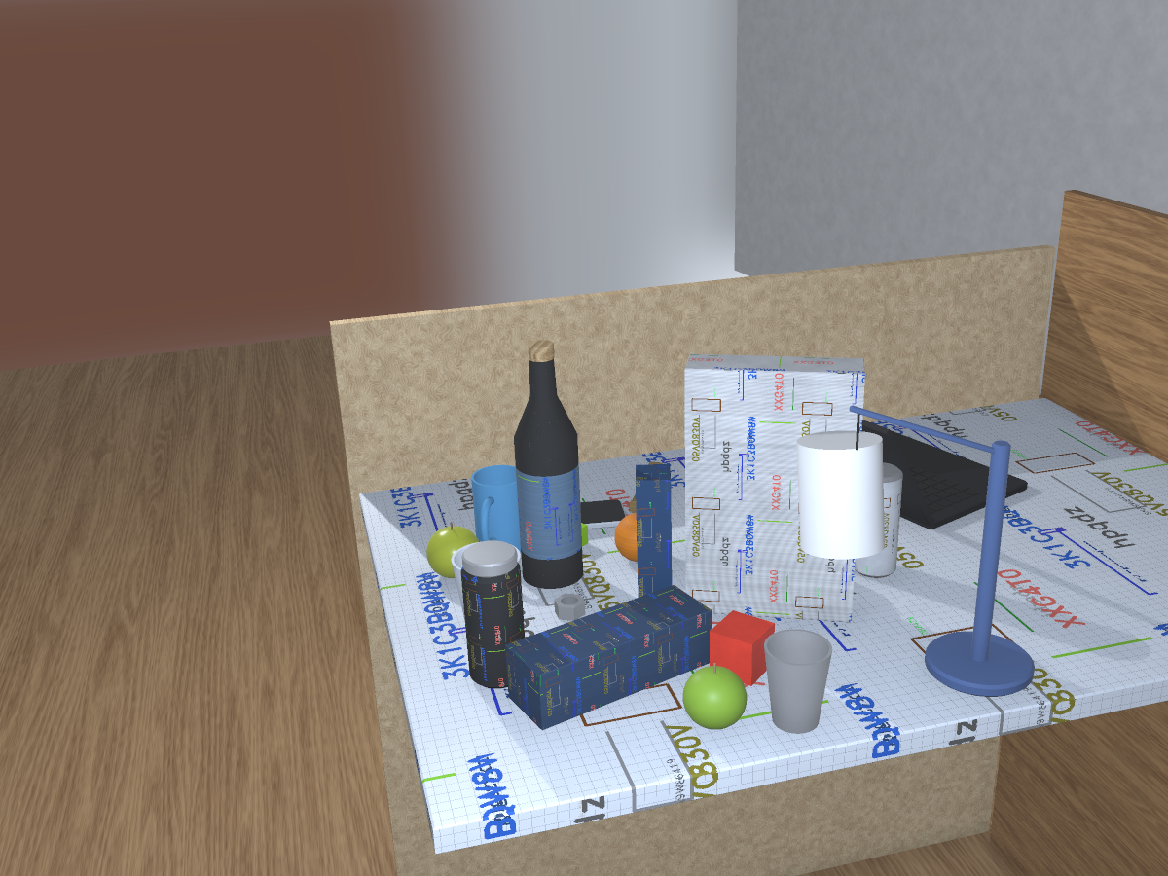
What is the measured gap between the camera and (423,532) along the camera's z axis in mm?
1610

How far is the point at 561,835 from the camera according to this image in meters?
2.12

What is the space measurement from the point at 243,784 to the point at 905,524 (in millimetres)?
1694

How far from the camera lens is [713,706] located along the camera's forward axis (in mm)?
1151

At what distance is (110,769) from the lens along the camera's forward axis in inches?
105.67

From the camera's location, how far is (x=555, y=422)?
1.39 metres

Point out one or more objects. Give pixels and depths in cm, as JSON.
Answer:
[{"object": "box", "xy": [607, 655], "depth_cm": 120.7}, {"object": "bottle", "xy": [547, 480], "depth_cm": 140.0}]

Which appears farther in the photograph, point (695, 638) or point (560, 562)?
point (560, 562)

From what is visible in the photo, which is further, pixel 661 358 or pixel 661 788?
pixel 661 358

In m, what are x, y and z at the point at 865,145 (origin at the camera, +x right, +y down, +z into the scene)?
(1.263, -1.311, 5.345)

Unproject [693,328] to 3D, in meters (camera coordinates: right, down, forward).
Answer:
(0.168, -0.168, 1.829)

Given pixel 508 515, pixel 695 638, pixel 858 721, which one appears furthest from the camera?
pixel 508 515

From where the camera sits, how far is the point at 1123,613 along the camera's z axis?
53.32 inches

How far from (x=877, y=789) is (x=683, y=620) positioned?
1.22 metres

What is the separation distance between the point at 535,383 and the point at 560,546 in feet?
0.67

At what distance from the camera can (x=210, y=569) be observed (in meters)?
3.55

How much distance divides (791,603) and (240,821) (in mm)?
1612

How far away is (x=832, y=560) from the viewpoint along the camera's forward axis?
4.370 feet
